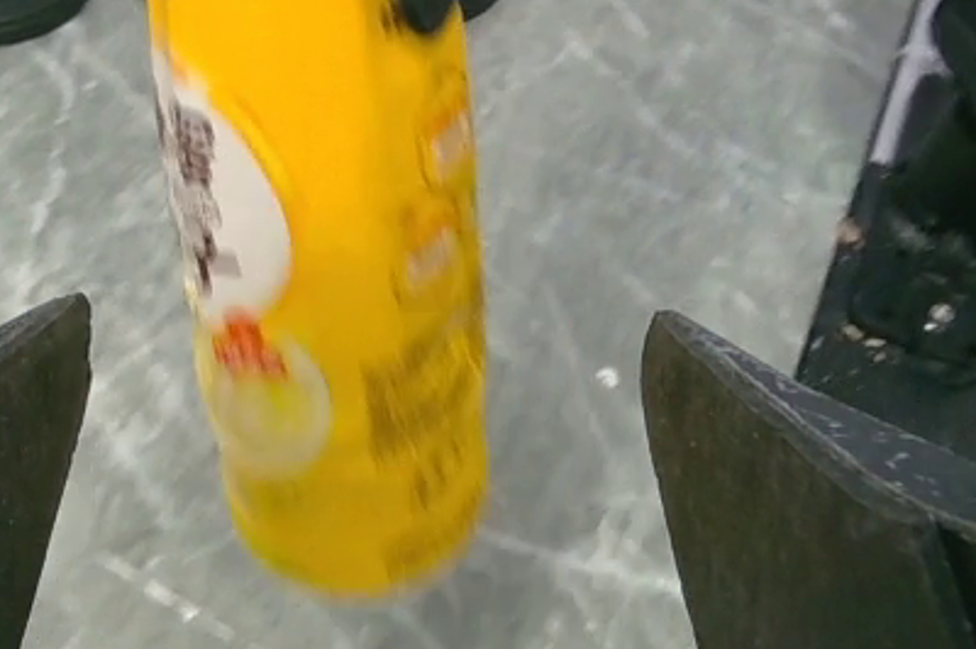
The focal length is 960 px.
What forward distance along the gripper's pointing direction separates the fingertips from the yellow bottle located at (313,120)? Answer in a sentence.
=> The forward offset of the yellow bottle located at (313,120) from the gripper's fingertips along the gripper's pointing direction is 29 millimeters.
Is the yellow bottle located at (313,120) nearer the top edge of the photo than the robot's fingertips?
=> Yes.
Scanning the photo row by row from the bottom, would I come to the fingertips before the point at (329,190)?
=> Yes.
